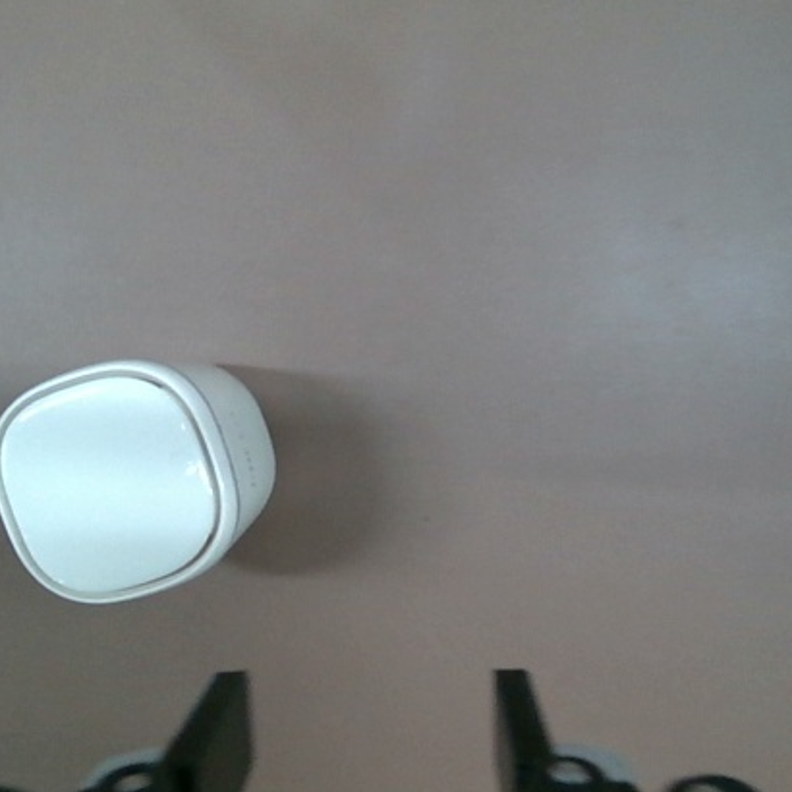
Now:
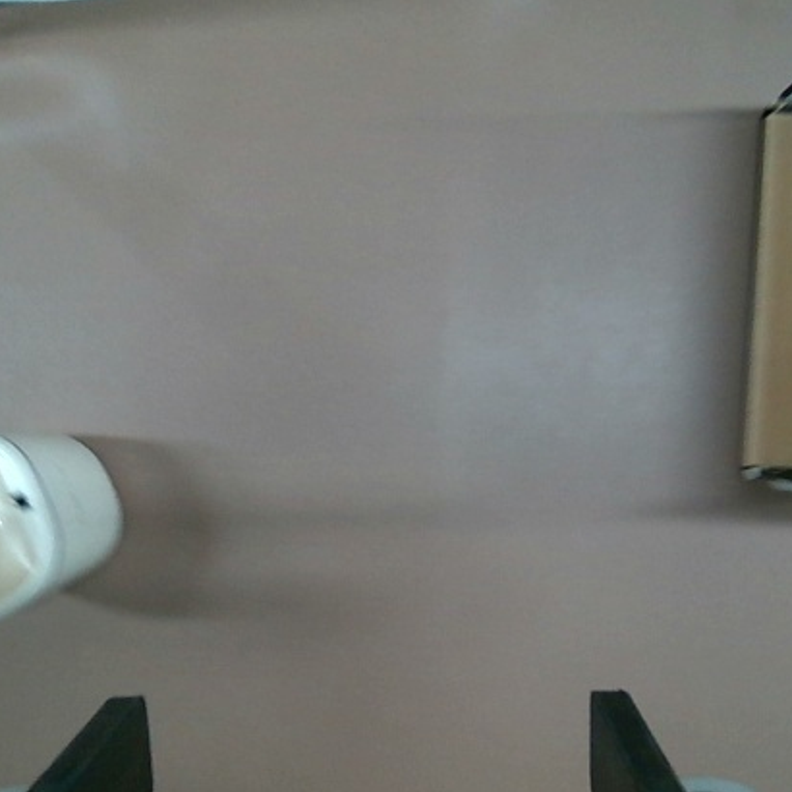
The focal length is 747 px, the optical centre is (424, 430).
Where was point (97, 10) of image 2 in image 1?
out of view
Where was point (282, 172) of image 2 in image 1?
[485, 39]
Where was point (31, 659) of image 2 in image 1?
[161, 629]
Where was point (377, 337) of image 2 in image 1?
[596, 253]
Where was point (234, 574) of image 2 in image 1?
[407, 537]
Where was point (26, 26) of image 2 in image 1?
out of view
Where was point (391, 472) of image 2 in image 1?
[603, 419]
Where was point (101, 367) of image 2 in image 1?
[249, 283]
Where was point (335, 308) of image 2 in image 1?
[544, 215]
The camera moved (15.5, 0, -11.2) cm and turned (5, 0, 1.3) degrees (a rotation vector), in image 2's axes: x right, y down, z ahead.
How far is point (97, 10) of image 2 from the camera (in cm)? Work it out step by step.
In image 1: out of view, so can't triangulate
Depth by eye ≈ 62.9 cm
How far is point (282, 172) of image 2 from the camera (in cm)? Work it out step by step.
In image 1: (485, 39)
Lens distortion: small
With the camera's turn undone = (485, 39) rotated by (-5, 0, -1.3) degrees = (475, 117)
Disparity in x = 475 − 282 = 193 px
Pixels from centre = 475 − 424 = 51 px
Depth = (focal length × move right − pixels from centre × move ahead) ÷ disparity = (747 × 15.5 − 51 × (-11.2)) ÷ 193 = (11578.5 − (-571.2)) ÷ 193 = 12149.7 ÷ 193 = 63.0 cm
